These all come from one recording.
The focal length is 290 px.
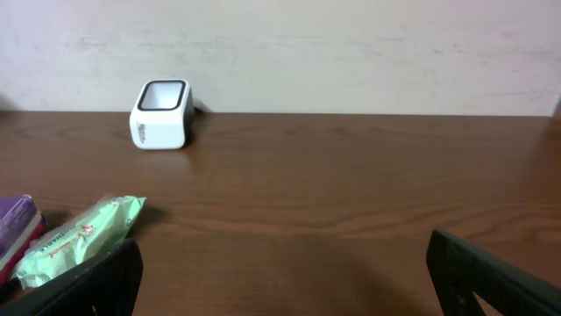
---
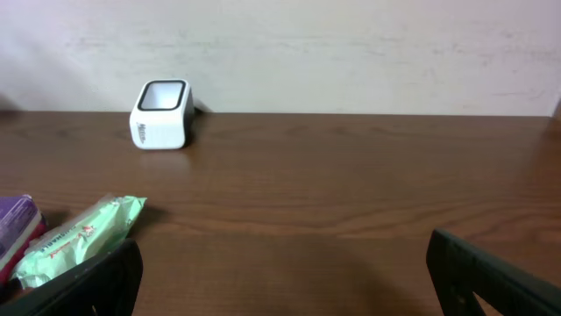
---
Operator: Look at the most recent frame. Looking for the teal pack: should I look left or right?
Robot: left
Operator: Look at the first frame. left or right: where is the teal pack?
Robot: left
